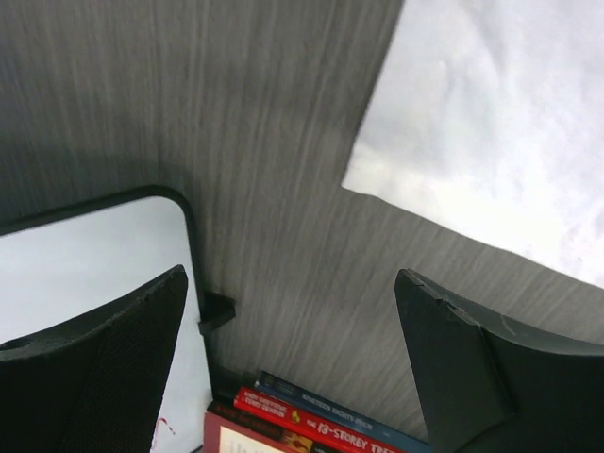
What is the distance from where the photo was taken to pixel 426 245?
0.700 ft

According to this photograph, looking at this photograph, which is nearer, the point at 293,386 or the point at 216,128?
the point at 216,128

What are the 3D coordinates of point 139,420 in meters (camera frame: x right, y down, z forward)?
(-0.046, 0.053, 0.102)

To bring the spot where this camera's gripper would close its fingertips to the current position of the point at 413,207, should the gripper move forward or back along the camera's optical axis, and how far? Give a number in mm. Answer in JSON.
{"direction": "forward", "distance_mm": 53}

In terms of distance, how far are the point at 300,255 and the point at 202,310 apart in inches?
3.59

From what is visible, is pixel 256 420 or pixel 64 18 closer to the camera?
pixel 64 18

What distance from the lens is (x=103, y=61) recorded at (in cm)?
21.7

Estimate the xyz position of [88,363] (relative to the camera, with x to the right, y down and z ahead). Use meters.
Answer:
(-0.045, 0.029, 0.077)

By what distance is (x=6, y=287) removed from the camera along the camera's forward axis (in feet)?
0.621

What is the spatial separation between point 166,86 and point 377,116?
0.122 m

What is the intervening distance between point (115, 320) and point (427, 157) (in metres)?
0.155

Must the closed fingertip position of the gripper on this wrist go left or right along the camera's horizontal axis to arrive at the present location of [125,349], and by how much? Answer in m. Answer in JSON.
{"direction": "left", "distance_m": 0.042}

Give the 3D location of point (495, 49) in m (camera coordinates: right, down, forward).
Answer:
(0.080, -0.074, 0.152)

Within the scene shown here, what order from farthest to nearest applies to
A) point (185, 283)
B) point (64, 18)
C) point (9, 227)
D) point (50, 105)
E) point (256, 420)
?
point (256, 420) → point (50, 105) → point (64, 18) → point (9, 227) → point (185, 283)

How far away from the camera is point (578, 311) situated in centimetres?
20.4

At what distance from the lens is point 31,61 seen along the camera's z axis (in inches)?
9.19

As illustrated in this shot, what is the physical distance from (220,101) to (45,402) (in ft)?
0.572

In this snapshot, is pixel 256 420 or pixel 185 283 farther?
pixel 256 420

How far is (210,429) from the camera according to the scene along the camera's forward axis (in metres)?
0.330

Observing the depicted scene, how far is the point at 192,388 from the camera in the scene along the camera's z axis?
12.56 inches

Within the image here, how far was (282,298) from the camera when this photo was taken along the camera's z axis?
0.278m

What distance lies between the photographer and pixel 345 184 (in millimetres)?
208

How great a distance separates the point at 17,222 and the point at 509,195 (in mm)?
241

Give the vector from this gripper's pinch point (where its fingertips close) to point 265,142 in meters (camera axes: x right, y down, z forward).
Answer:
(-0.018, -0.067, 0.062)

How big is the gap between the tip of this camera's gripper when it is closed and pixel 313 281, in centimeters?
11.1

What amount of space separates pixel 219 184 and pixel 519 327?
0.630ft

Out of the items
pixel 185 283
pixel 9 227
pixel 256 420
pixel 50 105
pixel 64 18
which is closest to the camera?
pixel 185 283
